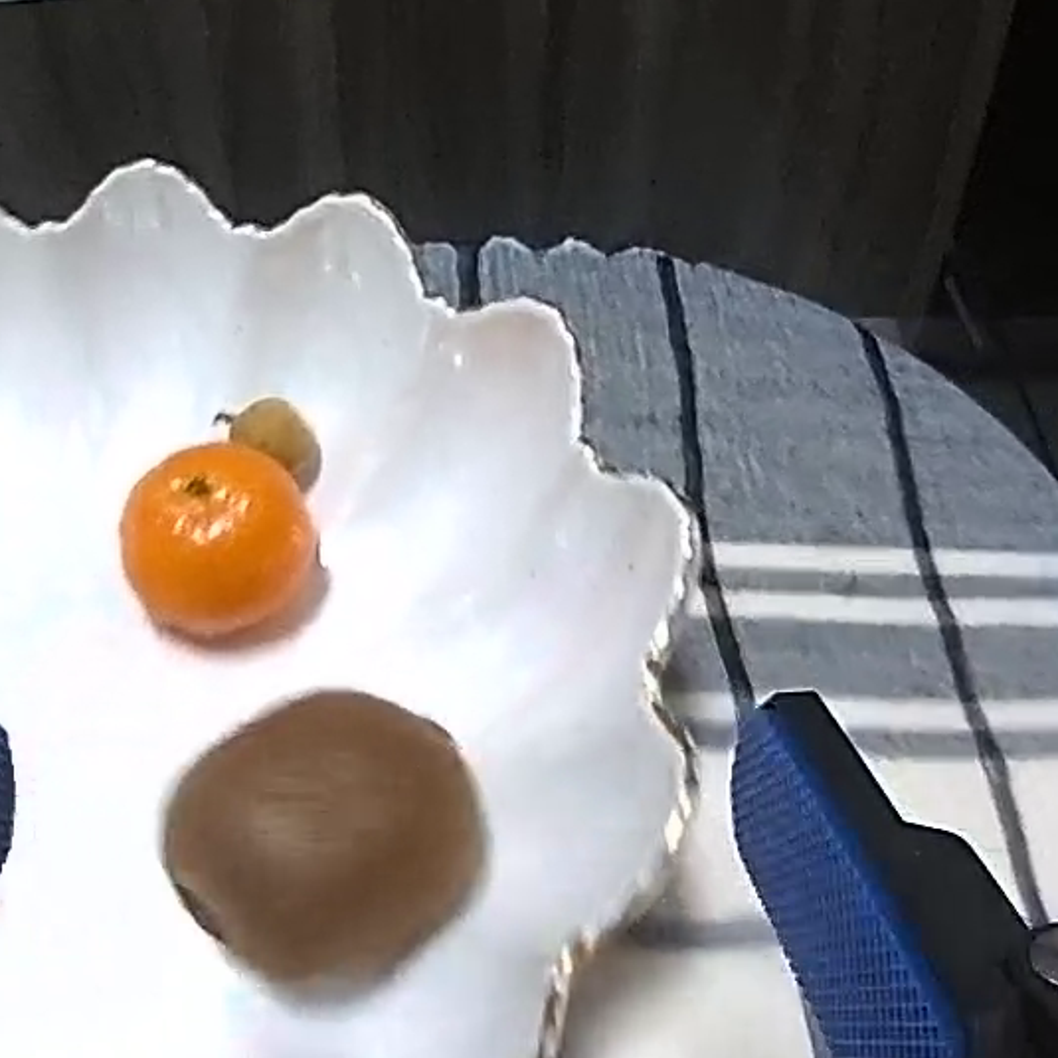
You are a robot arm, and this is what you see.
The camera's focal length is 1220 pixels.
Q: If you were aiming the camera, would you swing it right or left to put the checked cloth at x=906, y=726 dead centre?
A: right
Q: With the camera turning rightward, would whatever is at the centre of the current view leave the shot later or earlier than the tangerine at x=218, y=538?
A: later
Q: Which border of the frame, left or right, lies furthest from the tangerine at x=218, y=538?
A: right
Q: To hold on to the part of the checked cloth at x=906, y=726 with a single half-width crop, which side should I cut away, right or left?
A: left
